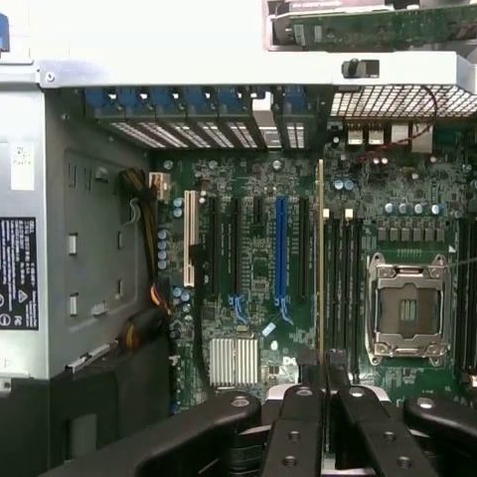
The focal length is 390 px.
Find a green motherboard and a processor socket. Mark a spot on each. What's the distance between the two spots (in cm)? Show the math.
Green motherboard: pixel (415, 208), depth: about 34.6 cm
Processor socket: pixel (406, 295), depth: about 35.4 cm
Offset in the image plane: about 7.9 cm
Depth offset = 35.4 - 34.6 = 0.8 cm
Distance = sqrt(offset in the image plane^2 + depth offset^2) = sqrt(7.9^2 + 0.8^2) = 7.9 cm
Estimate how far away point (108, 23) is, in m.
0.373
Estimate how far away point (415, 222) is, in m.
0.354
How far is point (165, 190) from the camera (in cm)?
34.6
